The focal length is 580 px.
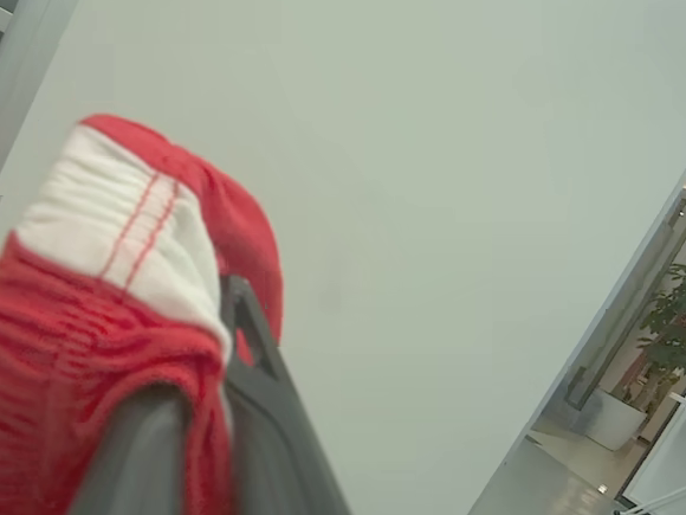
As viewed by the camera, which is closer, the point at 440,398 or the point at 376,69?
the point at 376,69

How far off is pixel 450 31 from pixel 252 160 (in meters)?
0.232

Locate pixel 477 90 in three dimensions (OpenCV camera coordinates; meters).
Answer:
(0.132, -0.171, 0.654)

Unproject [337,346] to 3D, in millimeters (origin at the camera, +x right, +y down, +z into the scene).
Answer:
(-6, 101, 675)

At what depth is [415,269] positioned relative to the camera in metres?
0.701

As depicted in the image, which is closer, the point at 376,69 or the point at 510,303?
the point at 376,69

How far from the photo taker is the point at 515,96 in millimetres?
690

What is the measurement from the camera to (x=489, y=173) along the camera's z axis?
713mm

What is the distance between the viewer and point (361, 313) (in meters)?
0.677

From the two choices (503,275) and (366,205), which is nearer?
(366,205)

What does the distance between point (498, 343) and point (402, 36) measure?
0.448m

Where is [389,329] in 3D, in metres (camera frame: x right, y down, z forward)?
(0.053, 0.085, 0.714)

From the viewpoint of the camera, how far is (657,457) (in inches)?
118.66

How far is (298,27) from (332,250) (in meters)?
0.220

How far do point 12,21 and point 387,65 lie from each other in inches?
13.13

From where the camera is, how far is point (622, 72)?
787 mm

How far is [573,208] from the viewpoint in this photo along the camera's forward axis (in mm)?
831

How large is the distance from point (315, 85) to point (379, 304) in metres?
0.265

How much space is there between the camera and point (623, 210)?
2.963 ft

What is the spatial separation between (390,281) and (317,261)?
108 mm

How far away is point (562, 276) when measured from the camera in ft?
2.878
